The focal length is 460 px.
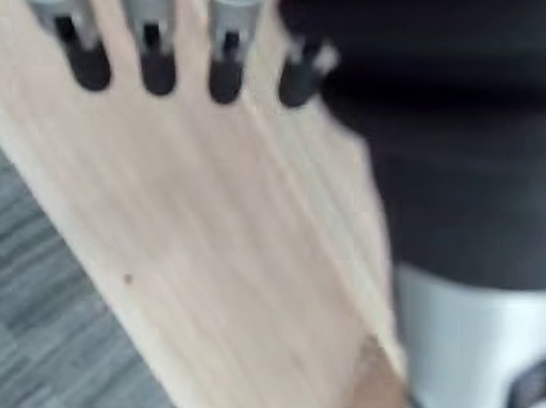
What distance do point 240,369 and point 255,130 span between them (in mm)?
358

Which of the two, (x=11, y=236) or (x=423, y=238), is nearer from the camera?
(x=423, y=238)

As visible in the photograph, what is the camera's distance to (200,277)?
632 millimetres

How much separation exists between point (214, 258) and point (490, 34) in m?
0.620

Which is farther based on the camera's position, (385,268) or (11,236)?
(11,236)

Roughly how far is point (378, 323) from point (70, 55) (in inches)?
9.53

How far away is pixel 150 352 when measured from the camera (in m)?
0.614

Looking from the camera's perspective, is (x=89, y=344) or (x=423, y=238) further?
(x=89, y=344)

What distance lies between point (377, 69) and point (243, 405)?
0.674 metres

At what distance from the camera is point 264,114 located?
0.262 meters

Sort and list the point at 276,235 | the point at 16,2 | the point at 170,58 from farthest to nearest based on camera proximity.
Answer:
the point at 276,235 → the point at 16,2 → the point at 170,58

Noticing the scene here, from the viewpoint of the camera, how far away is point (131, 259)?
571 mm

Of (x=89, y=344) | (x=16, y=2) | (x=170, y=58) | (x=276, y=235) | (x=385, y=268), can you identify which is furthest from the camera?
(x=276, y=235)

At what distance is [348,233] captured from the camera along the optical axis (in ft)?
0.902

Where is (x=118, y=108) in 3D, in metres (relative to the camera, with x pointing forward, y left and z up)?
(0.576, 0.201, 0.125)

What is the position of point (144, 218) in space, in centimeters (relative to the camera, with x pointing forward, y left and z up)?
(58.7, 16.9, -1.7)

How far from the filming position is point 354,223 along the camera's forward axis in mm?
273

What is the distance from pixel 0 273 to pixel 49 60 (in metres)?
0.265

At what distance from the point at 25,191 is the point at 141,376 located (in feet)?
0.985

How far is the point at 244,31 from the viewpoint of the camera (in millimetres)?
122

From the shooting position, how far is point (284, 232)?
73.8 centimetres

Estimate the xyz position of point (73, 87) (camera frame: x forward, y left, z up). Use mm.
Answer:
(542, 245, 145)

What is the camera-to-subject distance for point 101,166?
55.5cm
